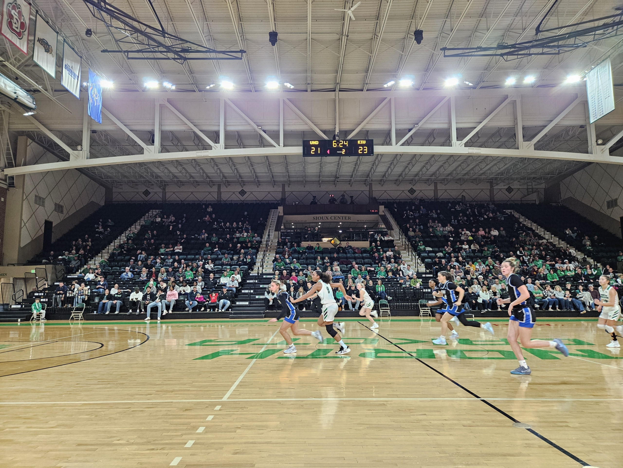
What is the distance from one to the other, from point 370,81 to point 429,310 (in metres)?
11.4

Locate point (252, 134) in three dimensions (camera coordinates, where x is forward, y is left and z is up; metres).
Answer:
(22.98, 3.53, 5.95)

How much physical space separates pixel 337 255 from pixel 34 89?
58.8 feet

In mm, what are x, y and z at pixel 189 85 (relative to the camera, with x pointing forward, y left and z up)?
(19156, 6118, 7423)

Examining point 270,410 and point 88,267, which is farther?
point 88,267

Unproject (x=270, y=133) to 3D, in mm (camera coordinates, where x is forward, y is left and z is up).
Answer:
(22906, 2487, 5988)

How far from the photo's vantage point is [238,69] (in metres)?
17.6

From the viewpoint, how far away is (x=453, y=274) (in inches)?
790

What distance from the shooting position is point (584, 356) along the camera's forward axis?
7.65m

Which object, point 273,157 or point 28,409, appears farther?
point 273,157

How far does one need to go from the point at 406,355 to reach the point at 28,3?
1551cm

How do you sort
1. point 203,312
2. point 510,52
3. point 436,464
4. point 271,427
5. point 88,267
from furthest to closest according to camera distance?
point 88,267
point 203,312
point 510,52
point 271,427
point 436,464

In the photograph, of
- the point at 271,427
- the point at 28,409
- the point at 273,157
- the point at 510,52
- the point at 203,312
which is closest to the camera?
the point at 271,427

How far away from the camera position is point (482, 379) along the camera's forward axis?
5.82 m

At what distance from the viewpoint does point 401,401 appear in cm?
478

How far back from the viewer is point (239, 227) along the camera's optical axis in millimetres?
29625

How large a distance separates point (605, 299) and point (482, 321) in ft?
15.5

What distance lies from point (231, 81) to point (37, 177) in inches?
591

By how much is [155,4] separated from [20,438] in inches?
573

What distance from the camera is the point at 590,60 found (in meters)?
17.1

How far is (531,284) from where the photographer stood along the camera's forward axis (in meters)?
18.4

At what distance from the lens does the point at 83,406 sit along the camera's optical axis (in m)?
4.64

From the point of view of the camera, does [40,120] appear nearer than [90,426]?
No
